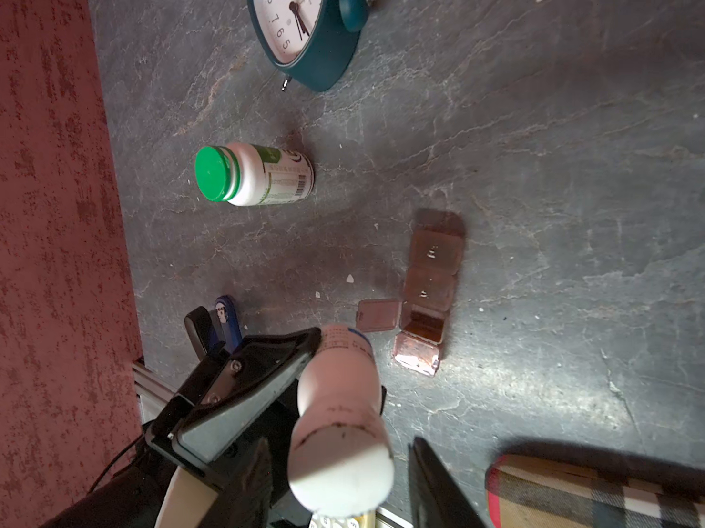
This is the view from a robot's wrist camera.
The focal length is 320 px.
(1) Side offset from my fingertips to the green cap near (212, 174)? A rough figure will do.
Solution: Left 9 cm
(2) How much more must the gripper move forward for its fingers to be level with the green cap near (212, 174)? A rough figure will do.
Solution: About 20 cm
